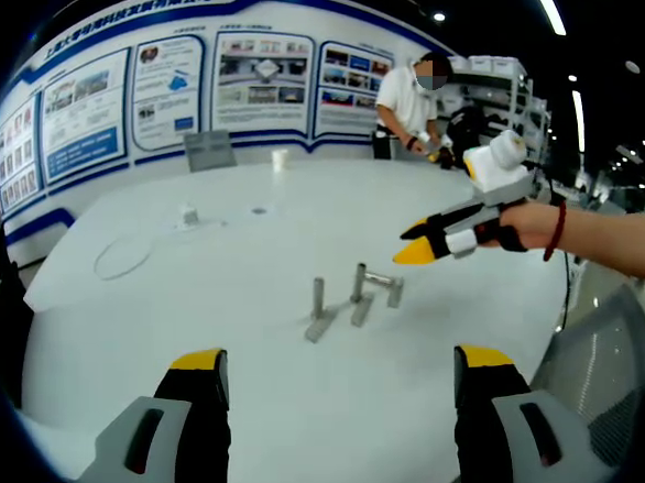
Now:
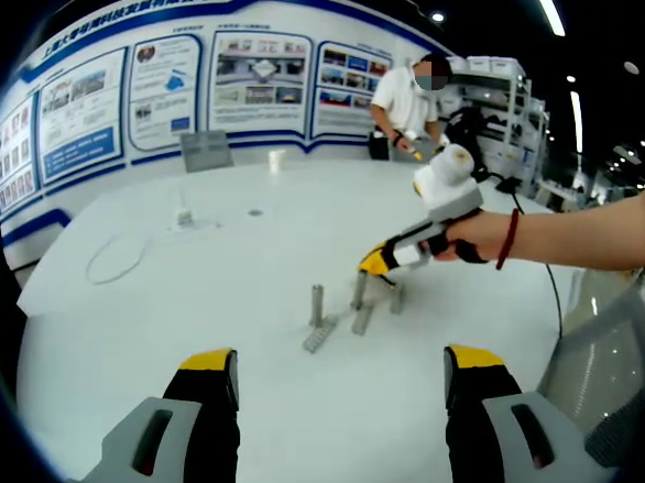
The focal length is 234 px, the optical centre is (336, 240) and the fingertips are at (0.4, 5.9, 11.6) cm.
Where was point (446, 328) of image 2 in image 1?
[445, 323]
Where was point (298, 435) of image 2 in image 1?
[298, 421]
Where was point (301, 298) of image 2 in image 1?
[302, 291]
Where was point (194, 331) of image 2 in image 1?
[198, 326]
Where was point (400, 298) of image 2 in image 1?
[398, 293]
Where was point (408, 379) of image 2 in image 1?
[407, 369]
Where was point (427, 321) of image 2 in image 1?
[426, 316]
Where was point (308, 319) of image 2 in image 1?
[310, 311]
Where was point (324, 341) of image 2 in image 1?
[325, 332]
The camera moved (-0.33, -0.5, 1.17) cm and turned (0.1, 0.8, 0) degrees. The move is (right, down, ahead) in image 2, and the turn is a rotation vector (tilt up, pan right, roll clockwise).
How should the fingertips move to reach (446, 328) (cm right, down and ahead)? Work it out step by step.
Match in image 1: (445, 323)
Lens distortion: too large to triangulate
Depth by eye ≈ 26.6 cm
Right of the camera ≈ 14.3 cm
Down from the camera ≈ 11.4 cm
Offset = (right, down, depth) − fingertips = (14.3, 11.4, 26.6) − (0.4, 5.9, 11.6) = (13.9, 5.5, 15.0) cm
If I closed now, would that point be between the fingertips? no
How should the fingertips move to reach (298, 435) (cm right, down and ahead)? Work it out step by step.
Match in image 1: (298, 421)
Lens distortion: too large to triangulate
Depth by eye ≈ 14.6 cm
Right of the camera ≈ -3.2 cm
Down from the camera ≈ 16.6 cm
Offset = (right, down, depth) − fingertips = (-3.2, 16.6, 14.6) − (0.4, 5.9, 11.6) = (-3.6, 10.7, 3.0) cm
If I closed now, would that point be between the fingertips? no
